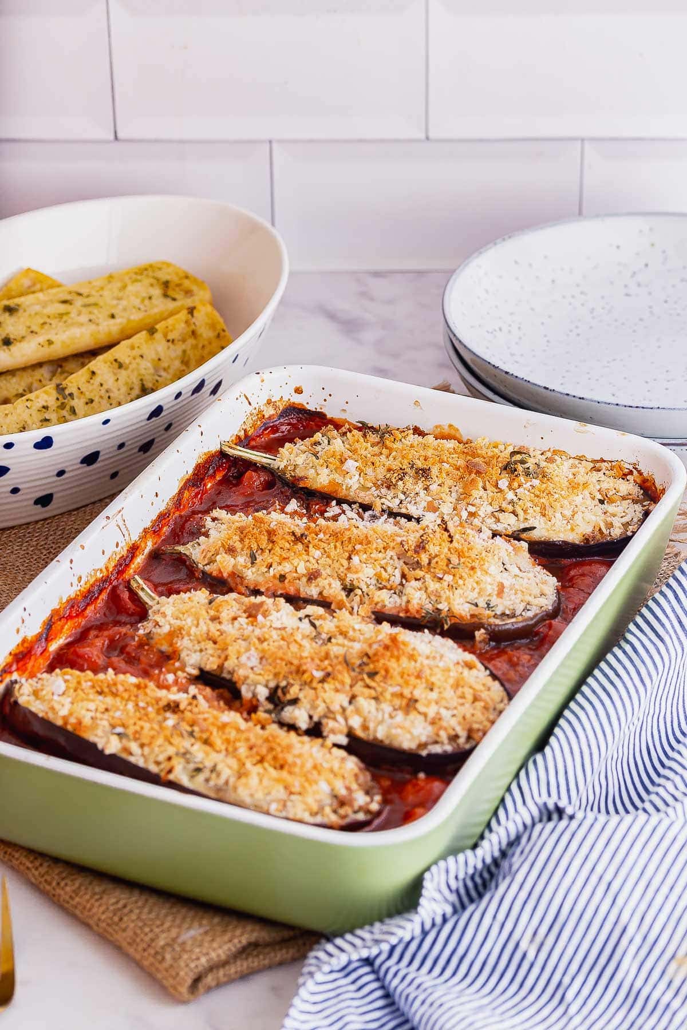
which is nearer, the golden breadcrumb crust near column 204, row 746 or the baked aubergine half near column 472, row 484 golden breadcrumb crust
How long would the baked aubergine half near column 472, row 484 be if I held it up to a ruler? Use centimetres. 19.6
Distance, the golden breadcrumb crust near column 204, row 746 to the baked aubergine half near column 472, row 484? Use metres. 0.208
